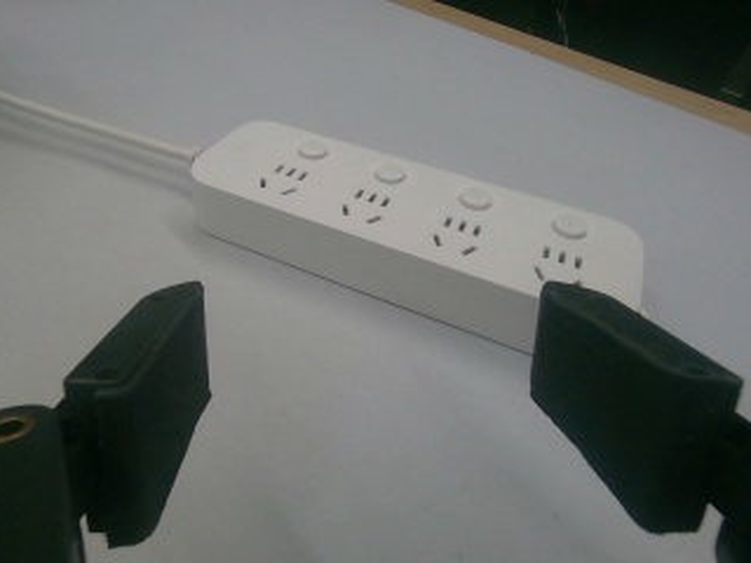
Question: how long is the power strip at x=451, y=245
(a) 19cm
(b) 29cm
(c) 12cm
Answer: a

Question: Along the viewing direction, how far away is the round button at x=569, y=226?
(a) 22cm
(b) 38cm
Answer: a

